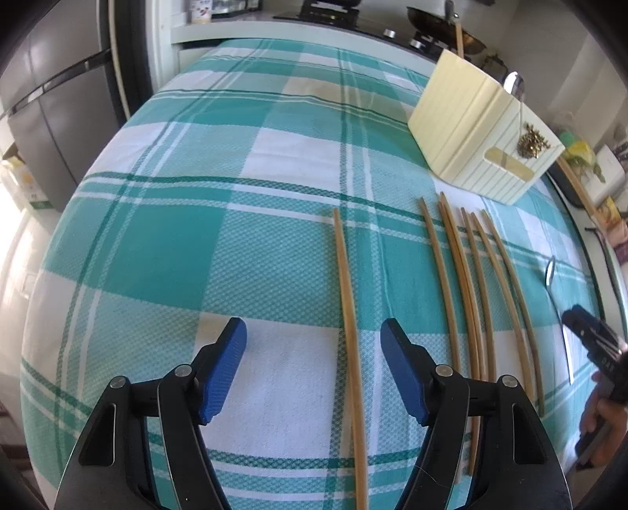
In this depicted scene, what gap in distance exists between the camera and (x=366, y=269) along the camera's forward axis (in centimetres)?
15.2

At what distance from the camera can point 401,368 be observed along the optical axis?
0.087 meters

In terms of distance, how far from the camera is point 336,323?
13.4 cm

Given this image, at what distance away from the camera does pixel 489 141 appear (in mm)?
163

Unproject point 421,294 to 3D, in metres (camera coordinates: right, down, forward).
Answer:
(0.075, 0.024, 0.153)

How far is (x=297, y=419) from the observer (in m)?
0.105

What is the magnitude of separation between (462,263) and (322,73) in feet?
1.152

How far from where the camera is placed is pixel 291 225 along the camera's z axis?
0.159m

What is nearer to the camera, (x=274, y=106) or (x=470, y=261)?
(x=470, y=261)

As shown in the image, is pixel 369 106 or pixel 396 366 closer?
pixel 396 366

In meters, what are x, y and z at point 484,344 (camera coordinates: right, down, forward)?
(0.132, 0.065, 0.143)

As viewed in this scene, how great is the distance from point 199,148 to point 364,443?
0.245 m

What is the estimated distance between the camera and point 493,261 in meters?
0.179

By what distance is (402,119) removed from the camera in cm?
27.5

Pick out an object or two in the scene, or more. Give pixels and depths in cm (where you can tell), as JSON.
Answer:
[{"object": "stove", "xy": [392, 28]}, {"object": "single chopstick", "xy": [347, 314], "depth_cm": 13.6}, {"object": "cream utensil holder", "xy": [478, 130], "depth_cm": 15.8}, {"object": "spoon handle", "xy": [568, 346]}, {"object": "grey fridge", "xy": [47, 110]}]

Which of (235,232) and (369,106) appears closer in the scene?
(235,232)

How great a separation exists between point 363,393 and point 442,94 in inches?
11.12

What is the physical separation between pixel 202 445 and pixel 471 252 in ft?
0.742
